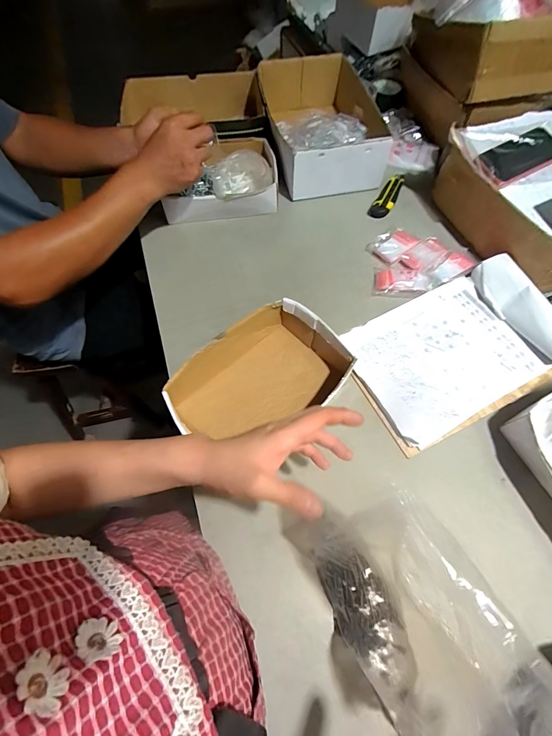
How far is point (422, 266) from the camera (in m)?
0.621
